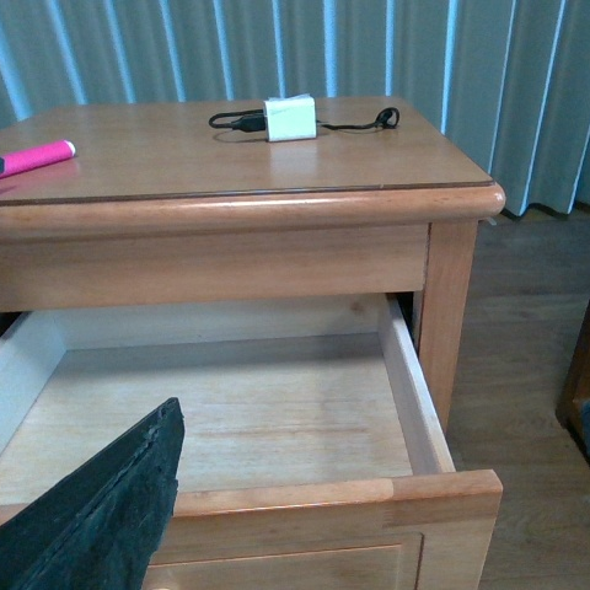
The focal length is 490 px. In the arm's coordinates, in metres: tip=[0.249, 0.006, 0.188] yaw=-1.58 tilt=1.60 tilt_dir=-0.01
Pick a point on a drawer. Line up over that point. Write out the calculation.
Drawer: pixel (357, 488)
Going straight down, the gripper lands: below the image
Offset right in the image ≈ -0.002 m
Offset up in the image ≈ 0.093 m
Image right, in the arm's axes = (cos(yaw), sin(yaw)) = (cos(-1.58), sin(-1.58)) = (-0.009, -1.000)
Image up, in the arm's axes = (-sin(yaw), cos(yaw)) = (1.000, -0.009)
Move = offset right × image right + offset up × image up = -0.002 × (-0.009, -1.000) + 0.093 × (1.000, -0.009) = (0.093, 0.001) m
New position = tip + move = (0.249, 0.006) + (0.093, 0.001) = (0.342, 0.007) m
Length of the move = √(0.093² + 0.001²) = 0.093 m
Lined up to begin with (within 0.02 m)? 0.093 ≥ 0.02, so no
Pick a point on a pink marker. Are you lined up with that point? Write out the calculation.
Pink marker: pixel (23, 160)
Going straight down, the gripper lands: below the image
Offset right in the image ≈ -0.269 m
Offset up in the image ≈ 0.329 m
Image right, in the arm's axes = (cos(yaw), sin(yaw)) = (cos(-1.58), sin(-1.58)) = (-0.009, -1.000)
Image up, in the arm's axes = (-sin(yaw), cos(yaw)) = (1.000, -0.009)
Move = offset right × image right + offset up × image up = -0.269 × (-0.009, -1.000) + 0.329 × (1.000, -0.009) = (0.331, 0.266) m
New position = tip + move = (0.249, 0.006) + (0.331, 0.266) = (0.580, 0.272) m
Length of the move = √(0.331² + 0.266²) = 0.425 m
Lined up (within 0.02 m)? 0.425 ≥ 0.02, so no
